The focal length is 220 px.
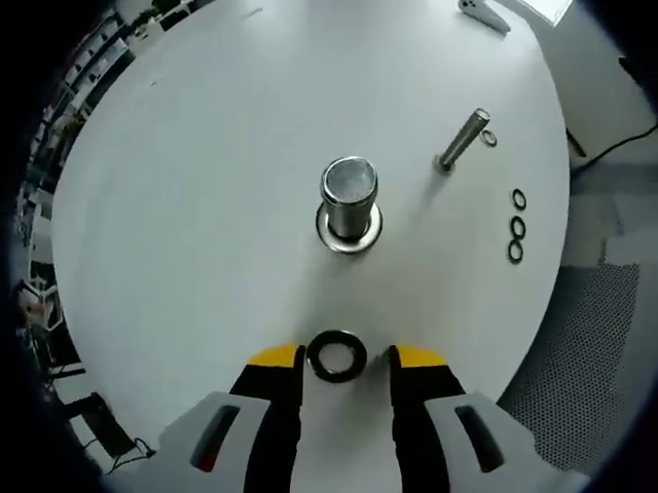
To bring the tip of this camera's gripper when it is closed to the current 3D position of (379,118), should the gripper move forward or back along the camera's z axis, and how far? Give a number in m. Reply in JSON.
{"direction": "forward", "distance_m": 0.021}

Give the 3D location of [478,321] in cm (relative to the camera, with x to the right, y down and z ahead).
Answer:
(9.4, 5.0, 12.6)

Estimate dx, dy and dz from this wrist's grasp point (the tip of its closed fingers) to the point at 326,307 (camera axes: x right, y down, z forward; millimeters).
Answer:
(-8, -16, 4)

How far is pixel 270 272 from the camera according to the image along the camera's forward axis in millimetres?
132

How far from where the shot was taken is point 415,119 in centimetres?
14.6

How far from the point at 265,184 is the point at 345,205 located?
3.66 inches

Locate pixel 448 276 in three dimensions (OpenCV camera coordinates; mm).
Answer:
(68, 17, 130)

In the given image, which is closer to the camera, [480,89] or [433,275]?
[433,275]

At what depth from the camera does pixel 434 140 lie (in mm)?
143

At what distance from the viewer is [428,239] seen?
0.438 ft

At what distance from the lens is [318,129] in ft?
0.474

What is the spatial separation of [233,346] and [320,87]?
0.711 ft

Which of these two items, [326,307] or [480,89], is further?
[480,89]

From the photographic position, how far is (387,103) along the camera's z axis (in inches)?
5.83

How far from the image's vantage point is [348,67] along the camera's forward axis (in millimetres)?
155

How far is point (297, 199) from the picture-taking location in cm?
13.7

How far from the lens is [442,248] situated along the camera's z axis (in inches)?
5.22

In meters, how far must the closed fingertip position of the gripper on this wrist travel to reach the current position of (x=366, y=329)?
0.017

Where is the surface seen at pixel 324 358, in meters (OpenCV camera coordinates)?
(-0.012, 0.067, 0.125)

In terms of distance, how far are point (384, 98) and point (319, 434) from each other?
0.270m

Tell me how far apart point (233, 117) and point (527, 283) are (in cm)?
28.6

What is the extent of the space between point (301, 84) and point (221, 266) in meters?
0.168

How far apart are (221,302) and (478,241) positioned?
183 millimetres

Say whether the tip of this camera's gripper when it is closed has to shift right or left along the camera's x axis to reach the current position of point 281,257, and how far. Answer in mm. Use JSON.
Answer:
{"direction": "left", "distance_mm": 37}
